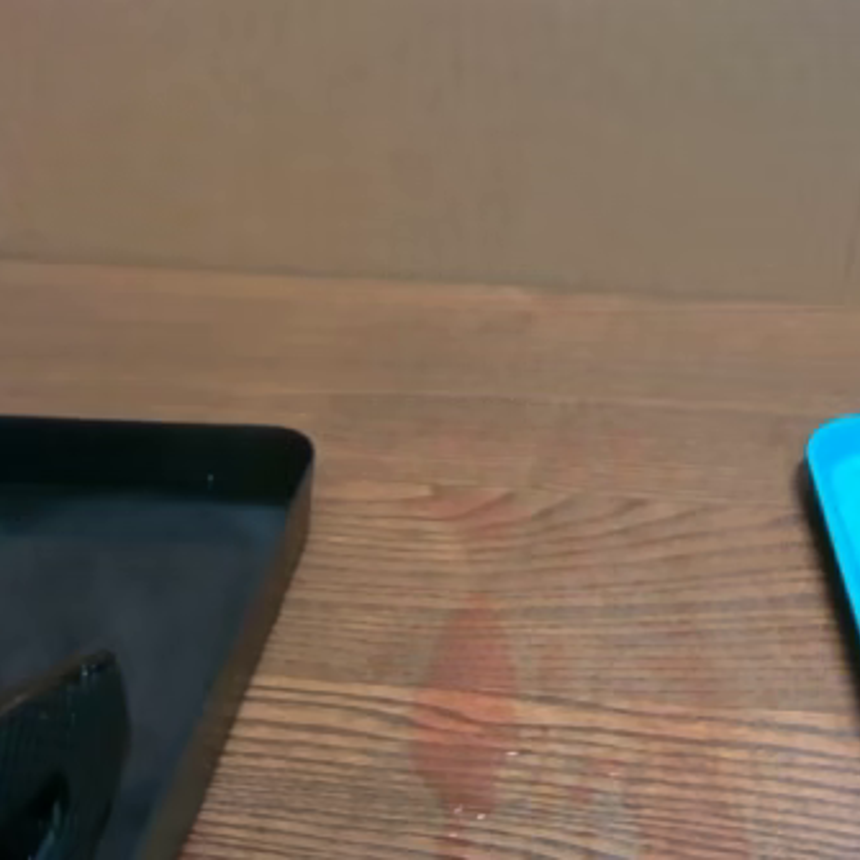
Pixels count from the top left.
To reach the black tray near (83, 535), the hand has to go left.
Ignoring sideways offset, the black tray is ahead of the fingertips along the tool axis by nine inches.
